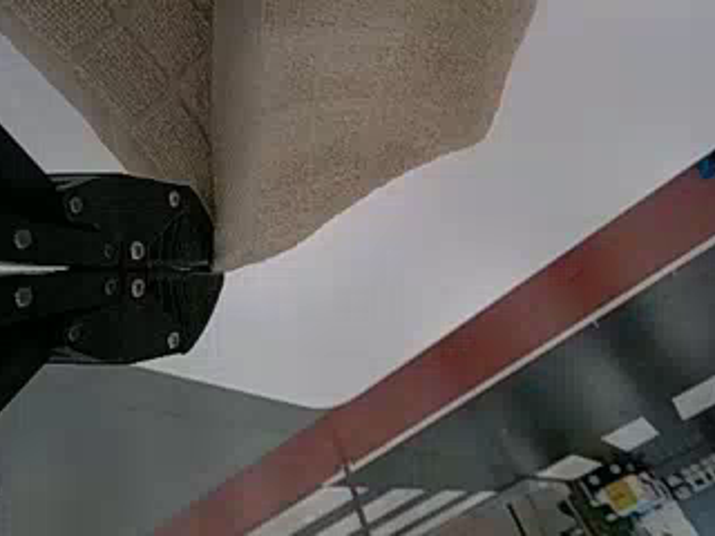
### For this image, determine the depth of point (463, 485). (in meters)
4.95m.

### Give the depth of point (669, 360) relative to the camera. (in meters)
4.13m.

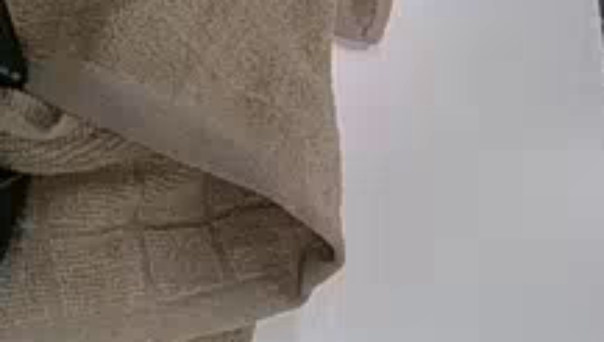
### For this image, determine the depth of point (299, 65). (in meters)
0.22m.

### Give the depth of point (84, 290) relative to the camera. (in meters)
0.20m.

